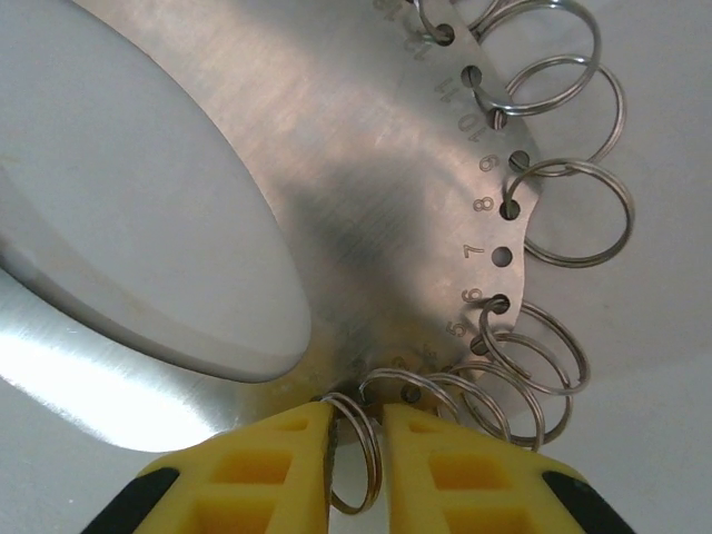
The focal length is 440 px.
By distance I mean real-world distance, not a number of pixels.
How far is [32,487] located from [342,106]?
0.108m

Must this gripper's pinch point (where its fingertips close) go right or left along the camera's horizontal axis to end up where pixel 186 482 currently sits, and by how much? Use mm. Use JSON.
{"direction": "left", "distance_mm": 25}

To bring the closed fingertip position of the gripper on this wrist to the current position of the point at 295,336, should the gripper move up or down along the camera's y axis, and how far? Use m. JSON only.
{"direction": "up", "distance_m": 0.019}

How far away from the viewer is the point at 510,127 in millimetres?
89

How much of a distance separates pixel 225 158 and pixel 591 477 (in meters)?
0.108

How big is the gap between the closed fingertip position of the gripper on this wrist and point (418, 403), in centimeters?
1.3

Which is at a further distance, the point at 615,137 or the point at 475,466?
the point at 615,137

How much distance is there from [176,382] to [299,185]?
1.99 inches

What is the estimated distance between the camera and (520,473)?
0.064 m

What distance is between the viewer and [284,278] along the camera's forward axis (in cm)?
9.3

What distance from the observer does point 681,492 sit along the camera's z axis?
0.100 meters

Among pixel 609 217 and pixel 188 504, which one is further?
pixel 609 217

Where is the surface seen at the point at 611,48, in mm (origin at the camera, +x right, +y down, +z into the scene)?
(53, -45, 90)

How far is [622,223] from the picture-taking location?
9.3cm

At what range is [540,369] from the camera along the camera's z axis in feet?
0.315

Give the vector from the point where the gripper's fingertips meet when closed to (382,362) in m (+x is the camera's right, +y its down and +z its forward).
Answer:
(0.005, -0.013, 0.001)

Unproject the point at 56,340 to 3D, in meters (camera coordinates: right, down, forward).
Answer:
(-0.064, 0.016, 0.093)

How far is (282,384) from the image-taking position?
95 millimetres

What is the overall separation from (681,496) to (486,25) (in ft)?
0.373

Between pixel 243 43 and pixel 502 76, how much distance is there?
0.053 m

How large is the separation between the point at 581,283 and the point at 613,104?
3.8cm

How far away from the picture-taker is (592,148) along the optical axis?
0.300 feet

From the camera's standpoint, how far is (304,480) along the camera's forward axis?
62mm

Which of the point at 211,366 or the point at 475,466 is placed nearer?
the point at 475,466

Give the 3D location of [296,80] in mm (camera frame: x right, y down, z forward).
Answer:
(-12, -38, 88)
